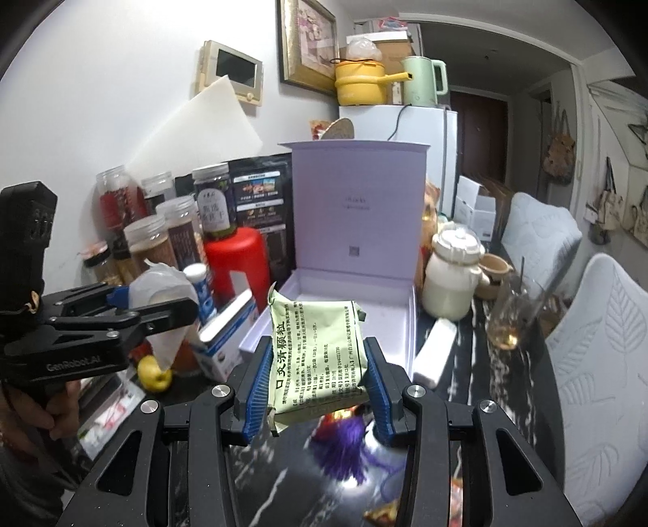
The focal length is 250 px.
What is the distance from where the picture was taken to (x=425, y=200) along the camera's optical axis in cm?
36.7

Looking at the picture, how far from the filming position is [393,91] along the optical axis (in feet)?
3.013

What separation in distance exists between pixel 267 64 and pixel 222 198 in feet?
1.976

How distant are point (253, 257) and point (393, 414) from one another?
0.340m

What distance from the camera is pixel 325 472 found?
209 millimetres

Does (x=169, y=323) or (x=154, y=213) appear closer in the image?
(x=169, y=323)

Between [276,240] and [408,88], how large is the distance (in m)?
0.907

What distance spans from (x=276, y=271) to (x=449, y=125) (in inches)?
35.29

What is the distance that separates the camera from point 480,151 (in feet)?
8.998

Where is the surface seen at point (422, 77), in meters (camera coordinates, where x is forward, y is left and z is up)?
(0.713, -0.425, 0.818)

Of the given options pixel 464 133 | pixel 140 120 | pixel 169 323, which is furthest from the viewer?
pixel 464 133

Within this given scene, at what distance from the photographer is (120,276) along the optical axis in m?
0.340

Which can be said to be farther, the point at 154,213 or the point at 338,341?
the point at 154,213

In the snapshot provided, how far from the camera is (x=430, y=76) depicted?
707 mm

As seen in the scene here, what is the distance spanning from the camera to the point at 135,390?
0.285 metres

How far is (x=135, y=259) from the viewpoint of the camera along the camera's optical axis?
0.249 metres

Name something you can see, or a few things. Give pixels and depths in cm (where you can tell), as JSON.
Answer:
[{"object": "glass", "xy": [510, 316]}, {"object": "cream pot", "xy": [454, 280], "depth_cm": 35.5}, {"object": "small blue-white carton", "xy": [227, 328], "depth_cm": 31.2}, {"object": "purple tassel", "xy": [352, 442], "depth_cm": 22.0}, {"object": "pale green sachet", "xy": [318, 353], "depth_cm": 11.0}, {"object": "yellow fruit", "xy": [154, 373], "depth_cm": 27.4}]

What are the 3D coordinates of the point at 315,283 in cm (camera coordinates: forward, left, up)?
(48.7, 0.7, -1.3)
